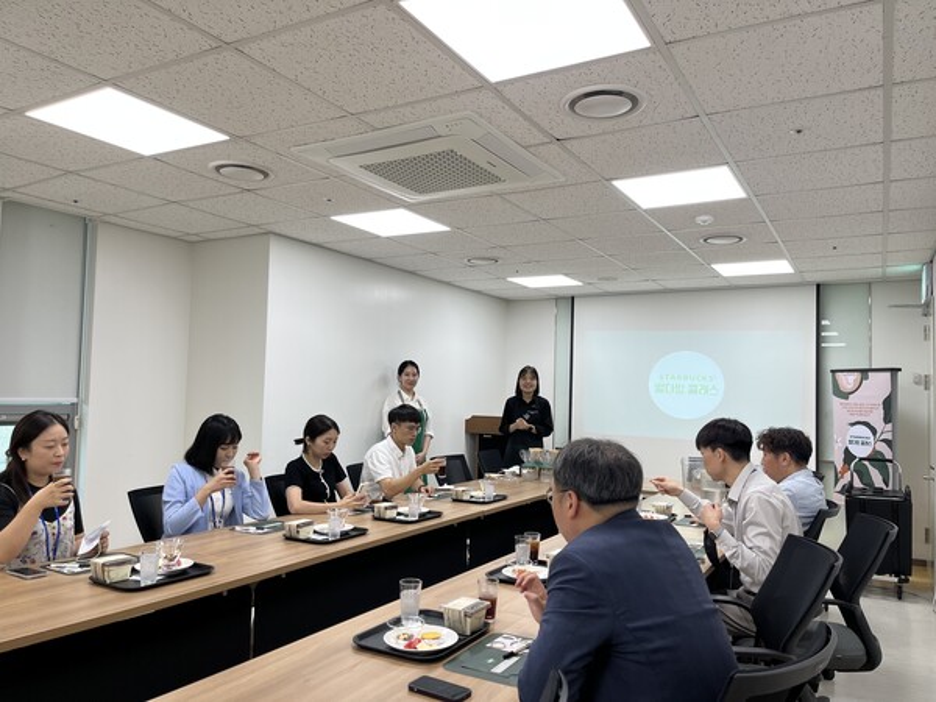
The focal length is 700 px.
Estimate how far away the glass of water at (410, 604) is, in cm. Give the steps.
Edges: (410, 577), (410, 624)
Real span ≈ 14.0 cm
Span in the image = 624 - 577 = 47 px
Depth = focal length * real span / span in the image = 700 * 14.0 / 47 = 208.5 cm
